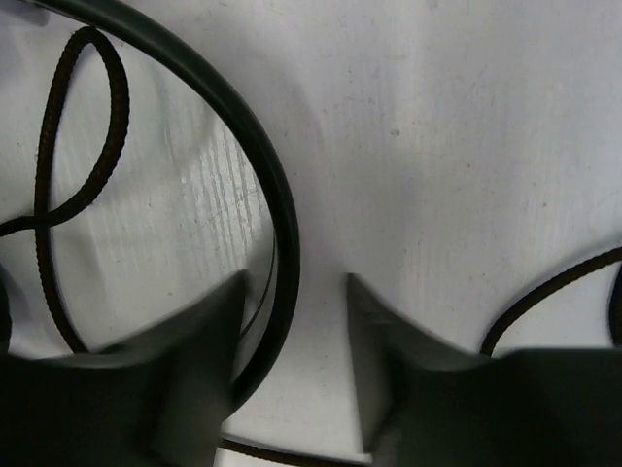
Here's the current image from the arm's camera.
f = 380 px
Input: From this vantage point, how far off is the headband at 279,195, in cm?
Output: 11.5 cm
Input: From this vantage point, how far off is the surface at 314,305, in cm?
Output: 15.5 cm
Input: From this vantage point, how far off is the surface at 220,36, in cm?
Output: 12.5 cm
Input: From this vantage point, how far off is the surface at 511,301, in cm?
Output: 14.6 cm
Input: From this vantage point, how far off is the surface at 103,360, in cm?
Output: 6.1 cm
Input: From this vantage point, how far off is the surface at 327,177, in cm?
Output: 13.7 cm
